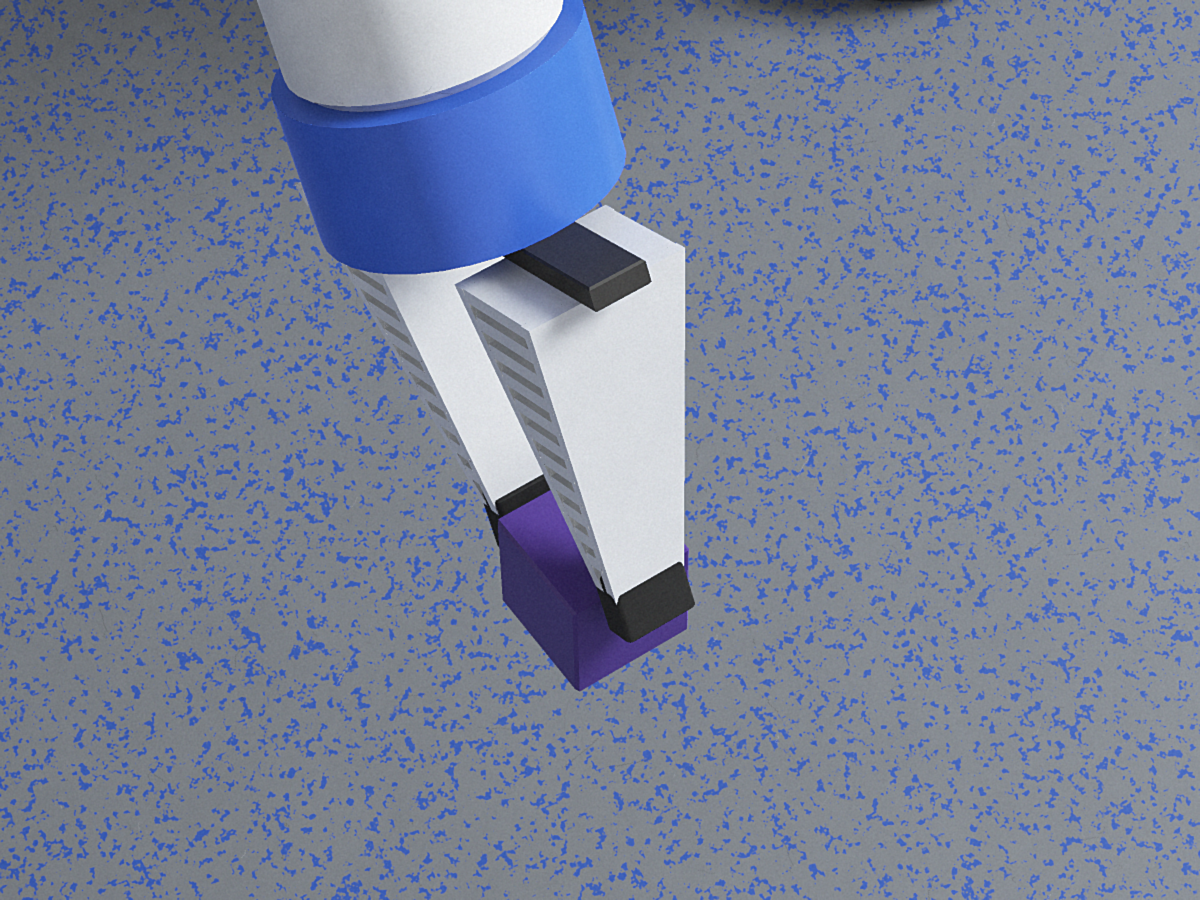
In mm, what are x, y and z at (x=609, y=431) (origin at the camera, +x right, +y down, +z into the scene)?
(2, -4, 699)

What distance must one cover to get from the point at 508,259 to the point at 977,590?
1.070 ft

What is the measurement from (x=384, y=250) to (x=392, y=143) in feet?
0.089

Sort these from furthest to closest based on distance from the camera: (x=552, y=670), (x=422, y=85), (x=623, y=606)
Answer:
(x=552, y=670)
(x=623, y=606)
(x=422, y=85)

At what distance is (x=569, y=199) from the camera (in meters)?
0.687

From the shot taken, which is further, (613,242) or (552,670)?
(552,670)

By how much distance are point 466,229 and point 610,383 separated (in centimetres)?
4.5

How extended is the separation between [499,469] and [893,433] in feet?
0.838

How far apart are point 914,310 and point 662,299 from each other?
0.342 m

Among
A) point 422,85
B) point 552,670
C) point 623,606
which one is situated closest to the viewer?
point 422,85

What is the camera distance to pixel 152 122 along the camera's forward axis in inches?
41.16

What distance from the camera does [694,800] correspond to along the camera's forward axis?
95.7 cm

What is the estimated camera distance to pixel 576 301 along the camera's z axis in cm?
67.2

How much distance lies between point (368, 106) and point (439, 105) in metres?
0.015

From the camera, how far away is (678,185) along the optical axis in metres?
1.034

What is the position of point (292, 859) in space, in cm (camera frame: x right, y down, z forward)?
(-9.0, 12.0, 95.3)

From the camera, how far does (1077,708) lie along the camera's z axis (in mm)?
966

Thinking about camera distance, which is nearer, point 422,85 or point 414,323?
point 422,85

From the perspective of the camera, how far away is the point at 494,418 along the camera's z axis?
2.514 feet

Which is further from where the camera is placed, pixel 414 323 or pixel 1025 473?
pixel 1025 473

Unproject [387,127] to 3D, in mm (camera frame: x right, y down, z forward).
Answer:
(-44, -66, 669)

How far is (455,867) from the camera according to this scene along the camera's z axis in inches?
37.44

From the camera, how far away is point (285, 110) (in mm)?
688
